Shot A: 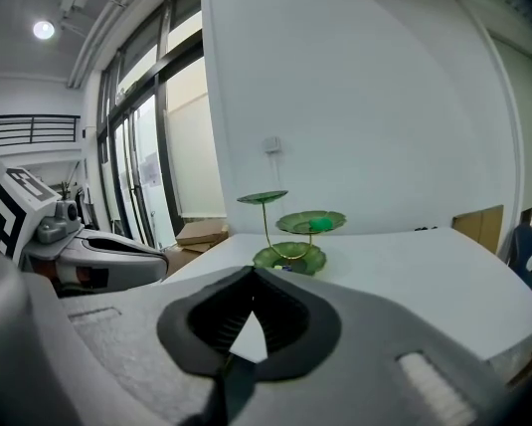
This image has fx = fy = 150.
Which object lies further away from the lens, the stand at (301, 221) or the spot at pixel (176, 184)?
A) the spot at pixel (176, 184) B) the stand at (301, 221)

A

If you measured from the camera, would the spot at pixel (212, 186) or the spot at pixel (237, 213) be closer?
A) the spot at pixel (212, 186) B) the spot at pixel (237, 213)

B

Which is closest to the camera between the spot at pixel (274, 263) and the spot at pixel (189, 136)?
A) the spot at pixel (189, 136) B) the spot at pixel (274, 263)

B

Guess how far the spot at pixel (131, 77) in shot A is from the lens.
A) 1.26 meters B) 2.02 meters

A

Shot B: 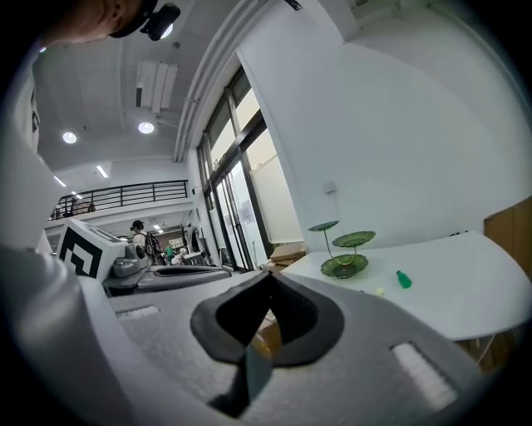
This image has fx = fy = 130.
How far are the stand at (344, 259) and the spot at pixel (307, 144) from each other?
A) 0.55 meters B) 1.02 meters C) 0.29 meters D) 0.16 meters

B

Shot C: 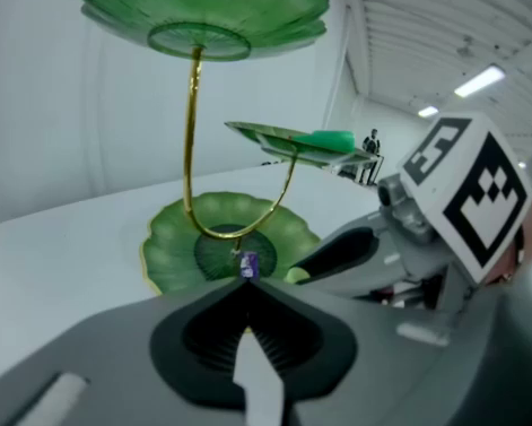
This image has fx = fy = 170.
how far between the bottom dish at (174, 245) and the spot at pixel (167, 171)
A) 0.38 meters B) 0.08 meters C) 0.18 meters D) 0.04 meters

A

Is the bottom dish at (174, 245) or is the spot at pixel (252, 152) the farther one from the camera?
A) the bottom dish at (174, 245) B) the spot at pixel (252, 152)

B

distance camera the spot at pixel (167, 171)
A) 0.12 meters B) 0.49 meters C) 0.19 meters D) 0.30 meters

B

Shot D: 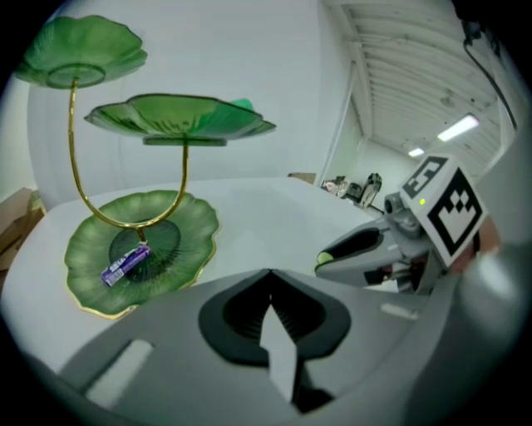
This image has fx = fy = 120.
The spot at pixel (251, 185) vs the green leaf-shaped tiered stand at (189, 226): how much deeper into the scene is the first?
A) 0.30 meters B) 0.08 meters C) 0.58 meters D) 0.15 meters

A

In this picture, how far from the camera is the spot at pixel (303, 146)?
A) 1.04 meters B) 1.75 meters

A

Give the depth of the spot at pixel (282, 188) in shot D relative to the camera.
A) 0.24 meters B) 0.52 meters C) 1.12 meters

B

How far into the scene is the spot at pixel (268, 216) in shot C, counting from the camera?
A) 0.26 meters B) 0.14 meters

A

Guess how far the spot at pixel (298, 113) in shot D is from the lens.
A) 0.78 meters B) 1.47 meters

A

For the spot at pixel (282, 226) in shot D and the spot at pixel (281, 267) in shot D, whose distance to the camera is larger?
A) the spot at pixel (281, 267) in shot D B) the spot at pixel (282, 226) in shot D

B

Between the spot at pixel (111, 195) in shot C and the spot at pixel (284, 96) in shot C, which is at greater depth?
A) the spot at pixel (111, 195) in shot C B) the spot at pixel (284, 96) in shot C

B

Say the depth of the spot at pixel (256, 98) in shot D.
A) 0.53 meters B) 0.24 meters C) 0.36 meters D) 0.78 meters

A

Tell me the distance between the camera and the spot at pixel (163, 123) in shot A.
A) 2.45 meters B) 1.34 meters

B

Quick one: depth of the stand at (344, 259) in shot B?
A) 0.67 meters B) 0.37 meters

A

